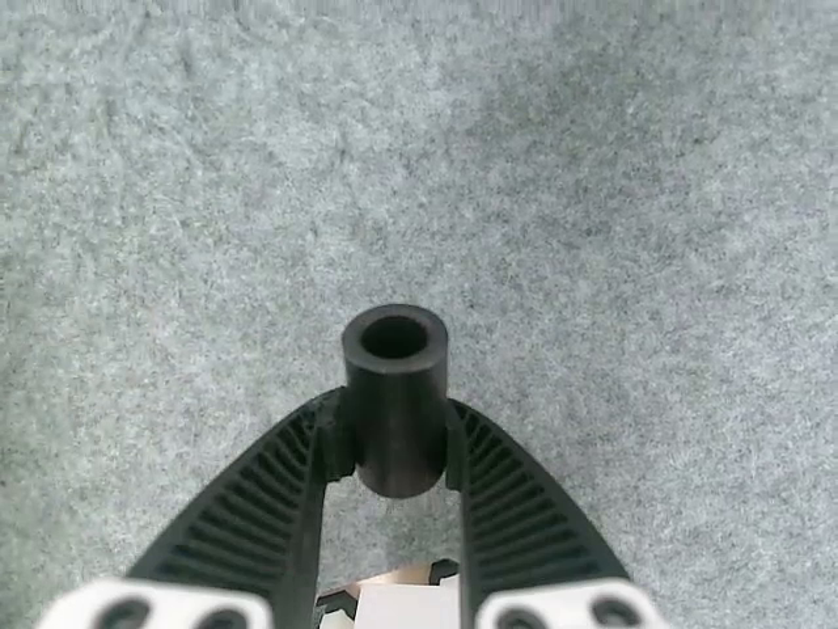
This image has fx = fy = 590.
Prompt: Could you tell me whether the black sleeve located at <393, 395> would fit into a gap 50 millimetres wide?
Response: Yes

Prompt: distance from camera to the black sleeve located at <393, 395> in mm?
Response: 113 millimetres

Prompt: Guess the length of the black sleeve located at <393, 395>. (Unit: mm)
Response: 44 millimetres

